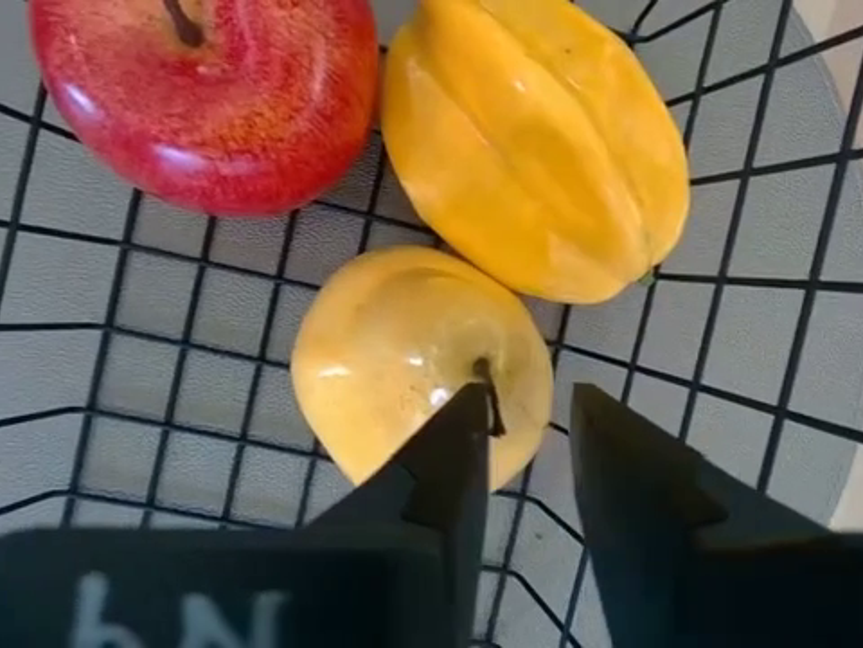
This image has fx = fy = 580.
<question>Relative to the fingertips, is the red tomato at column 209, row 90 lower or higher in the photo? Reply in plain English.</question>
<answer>In the photo, the red tomato at column 209, row 90 appears higher than the fingertips.</answer>
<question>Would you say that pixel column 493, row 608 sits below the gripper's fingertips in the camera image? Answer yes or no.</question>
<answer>Yes.</answer>
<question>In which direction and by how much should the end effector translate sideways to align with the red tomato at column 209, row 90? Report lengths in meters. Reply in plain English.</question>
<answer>For the fingers to line up with the red tomato at column 209, row 90, the hand should shift 0.067 meters to the left.</answer>
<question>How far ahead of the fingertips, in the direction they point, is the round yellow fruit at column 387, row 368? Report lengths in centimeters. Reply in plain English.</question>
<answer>The axial distance from the jaws to the round yellow fruit at column 387, row 368 is 2.1 centimeters.</answer>
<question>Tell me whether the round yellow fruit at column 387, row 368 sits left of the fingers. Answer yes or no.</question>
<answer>Yes.</answer>
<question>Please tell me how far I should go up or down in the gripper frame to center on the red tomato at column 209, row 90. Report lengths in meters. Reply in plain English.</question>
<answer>The TCP, moving up or down in gripper coordinates to center on the red tomato at column 209, row 90, needs to go 0.058 meters up.</answer>
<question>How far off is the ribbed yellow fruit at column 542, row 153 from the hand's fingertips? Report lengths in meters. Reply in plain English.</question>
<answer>The Euclidean distance from the gripper fingertips to the ribbed yellow fruit at column 542, row 153 is 0.069 meters.</answer>
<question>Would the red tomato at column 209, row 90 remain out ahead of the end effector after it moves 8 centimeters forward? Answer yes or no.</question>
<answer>No.</answer>
